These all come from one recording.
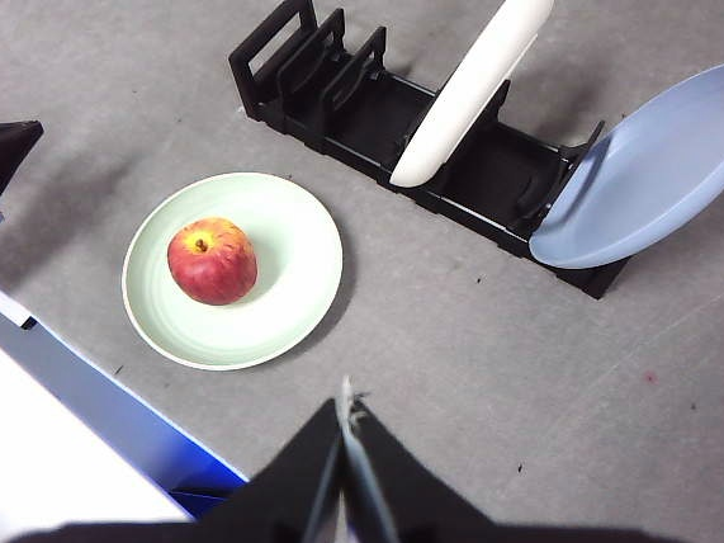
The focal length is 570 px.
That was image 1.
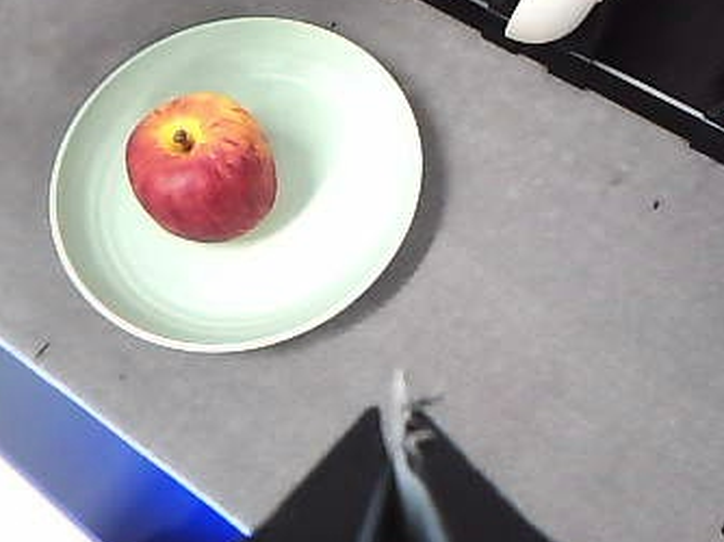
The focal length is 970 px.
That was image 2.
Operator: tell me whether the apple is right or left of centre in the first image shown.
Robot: left
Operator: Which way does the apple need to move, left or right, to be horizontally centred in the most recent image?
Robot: right
